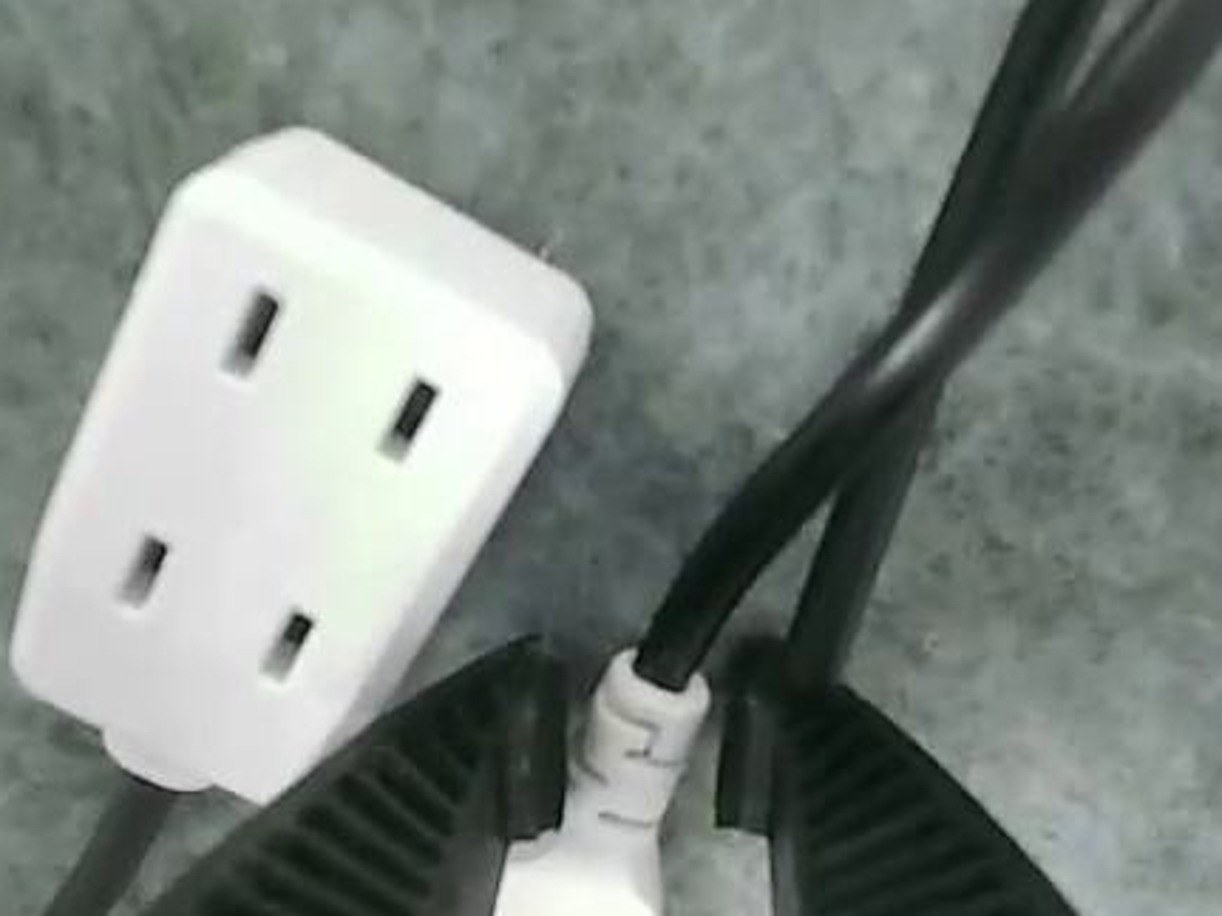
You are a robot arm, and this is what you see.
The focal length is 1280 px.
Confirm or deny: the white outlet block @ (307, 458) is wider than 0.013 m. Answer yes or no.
Yes.
